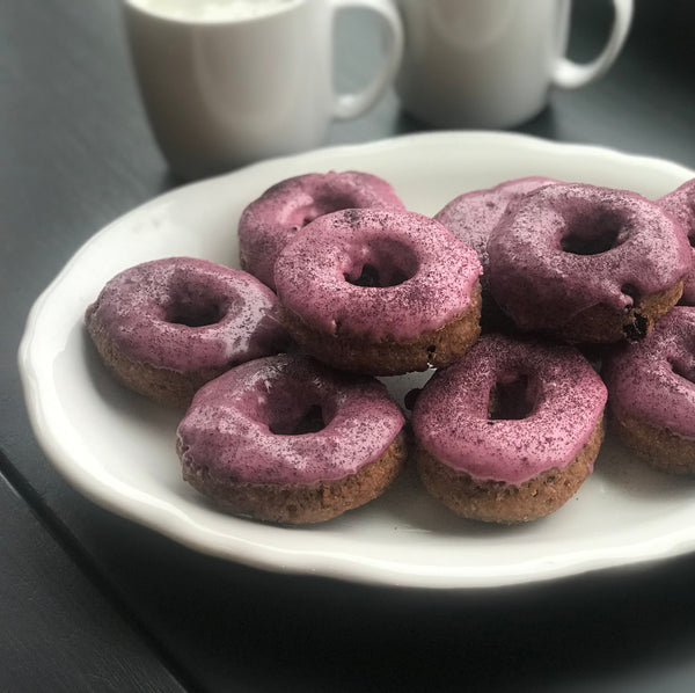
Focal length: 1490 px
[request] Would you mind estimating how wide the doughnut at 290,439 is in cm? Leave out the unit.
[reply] 7.7
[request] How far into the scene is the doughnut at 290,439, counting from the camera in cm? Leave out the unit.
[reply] 50.3
